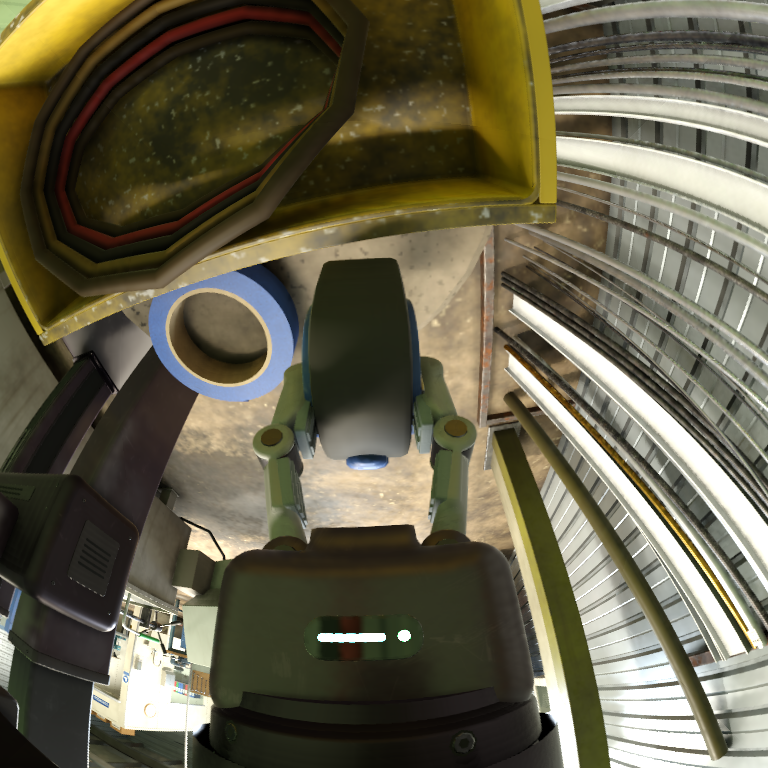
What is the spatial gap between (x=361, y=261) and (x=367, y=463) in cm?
7.8

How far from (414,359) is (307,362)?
0.034 metres

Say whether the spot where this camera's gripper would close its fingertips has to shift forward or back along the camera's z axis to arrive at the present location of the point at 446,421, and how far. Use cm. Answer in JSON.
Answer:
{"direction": "back", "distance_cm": 2.3}

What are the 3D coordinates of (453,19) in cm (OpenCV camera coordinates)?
(3.9, -20.2, 10.3)

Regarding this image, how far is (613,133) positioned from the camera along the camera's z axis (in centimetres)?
57.0

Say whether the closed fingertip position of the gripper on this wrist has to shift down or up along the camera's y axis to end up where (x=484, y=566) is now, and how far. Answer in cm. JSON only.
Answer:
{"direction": "down", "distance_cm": 2.9}

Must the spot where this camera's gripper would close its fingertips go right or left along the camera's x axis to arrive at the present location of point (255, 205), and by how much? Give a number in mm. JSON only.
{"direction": "left", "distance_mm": 38}

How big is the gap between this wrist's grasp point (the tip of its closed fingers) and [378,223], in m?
0.066

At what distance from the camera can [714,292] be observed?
1.421 ft

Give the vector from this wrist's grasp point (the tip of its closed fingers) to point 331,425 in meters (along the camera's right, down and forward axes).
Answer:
(-0.009, 0.010, -0.015)

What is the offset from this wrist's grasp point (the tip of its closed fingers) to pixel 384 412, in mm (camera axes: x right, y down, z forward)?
(7, 5, -16)

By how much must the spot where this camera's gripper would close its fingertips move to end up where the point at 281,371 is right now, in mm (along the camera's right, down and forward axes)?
(-66, -12, 112)

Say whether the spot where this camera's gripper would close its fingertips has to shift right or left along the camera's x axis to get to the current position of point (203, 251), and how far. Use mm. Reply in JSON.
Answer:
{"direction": "left", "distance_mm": 61}

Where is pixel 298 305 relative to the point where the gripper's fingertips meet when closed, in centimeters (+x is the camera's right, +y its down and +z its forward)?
(-5.3, -5.9, 10.7)

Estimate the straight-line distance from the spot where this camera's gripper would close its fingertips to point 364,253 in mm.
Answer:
123

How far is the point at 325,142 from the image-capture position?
0.320 ft

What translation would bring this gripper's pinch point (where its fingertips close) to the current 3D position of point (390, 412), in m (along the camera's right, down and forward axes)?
(0.009, 0.005, -0.016)

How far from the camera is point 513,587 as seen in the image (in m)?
0.050

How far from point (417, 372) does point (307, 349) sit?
36 millimetres

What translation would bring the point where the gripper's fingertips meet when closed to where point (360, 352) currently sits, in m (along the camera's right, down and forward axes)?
(0.000, -0.013, -0.021)
